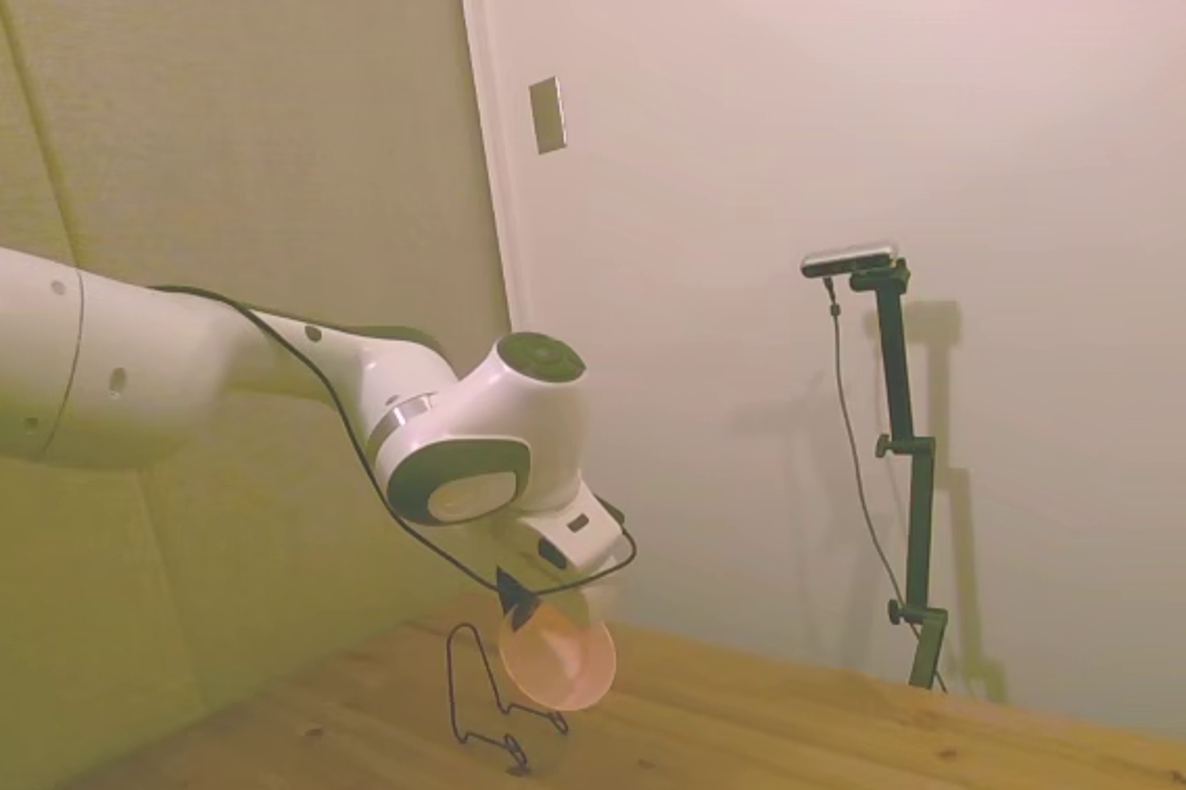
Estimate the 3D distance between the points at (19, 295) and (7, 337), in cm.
2.3
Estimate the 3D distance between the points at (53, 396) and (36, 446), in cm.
3.4
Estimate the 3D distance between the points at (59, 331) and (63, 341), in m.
0.005
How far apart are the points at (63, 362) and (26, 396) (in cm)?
2.4
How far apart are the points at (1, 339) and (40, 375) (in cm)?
2.2
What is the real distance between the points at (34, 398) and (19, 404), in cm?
0.7
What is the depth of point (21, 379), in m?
0.401
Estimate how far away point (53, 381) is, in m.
0.410
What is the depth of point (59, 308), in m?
0.412
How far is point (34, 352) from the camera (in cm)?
40.2
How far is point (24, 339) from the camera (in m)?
0.399
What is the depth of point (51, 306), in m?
0.410
